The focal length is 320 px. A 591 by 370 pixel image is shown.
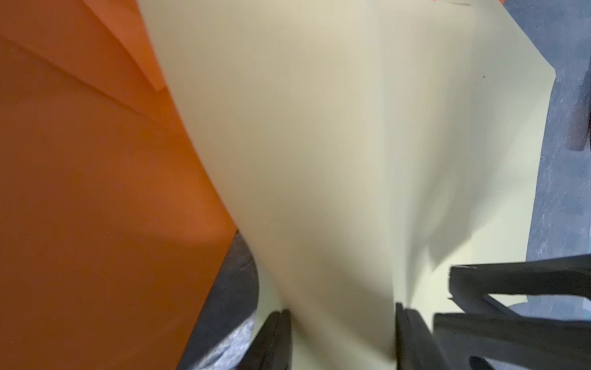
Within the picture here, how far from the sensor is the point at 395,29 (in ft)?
0.388

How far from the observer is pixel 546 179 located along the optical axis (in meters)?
0.269

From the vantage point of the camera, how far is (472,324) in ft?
0.375

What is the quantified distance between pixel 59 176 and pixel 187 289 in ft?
0.133

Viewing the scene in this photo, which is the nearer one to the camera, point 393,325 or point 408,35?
point 393,325

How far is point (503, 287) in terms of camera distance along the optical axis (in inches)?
5.62

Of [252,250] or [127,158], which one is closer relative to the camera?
[127,158]

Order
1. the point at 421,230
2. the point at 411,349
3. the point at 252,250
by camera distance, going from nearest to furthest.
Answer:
the point at 411,349 < the point at 252,250 < the point at 421,230

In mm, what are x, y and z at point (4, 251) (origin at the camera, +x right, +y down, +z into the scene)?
(-57, 12, 73)

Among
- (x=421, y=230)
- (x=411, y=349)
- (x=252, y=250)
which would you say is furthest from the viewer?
(x=421, y=230)

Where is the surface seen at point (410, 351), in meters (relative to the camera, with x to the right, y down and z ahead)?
(0.028, 0.037, 0.076)

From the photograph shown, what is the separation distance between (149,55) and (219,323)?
72 mm

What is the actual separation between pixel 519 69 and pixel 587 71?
0.710 ft

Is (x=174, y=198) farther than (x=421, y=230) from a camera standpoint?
No

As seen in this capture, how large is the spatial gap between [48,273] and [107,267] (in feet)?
0.034

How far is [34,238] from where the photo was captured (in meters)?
0.075

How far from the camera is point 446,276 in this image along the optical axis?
17.5 cm

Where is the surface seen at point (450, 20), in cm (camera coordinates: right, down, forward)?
(7.7, -7.6, 14.1)

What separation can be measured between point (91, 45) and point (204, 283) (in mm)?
62

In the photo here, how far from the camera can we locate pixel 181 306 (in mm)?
95

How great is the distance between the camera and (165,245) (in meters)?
0.090

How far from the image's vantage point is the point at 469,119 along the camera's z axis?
0.533 feet

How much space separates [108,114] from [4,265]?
0.111 ft
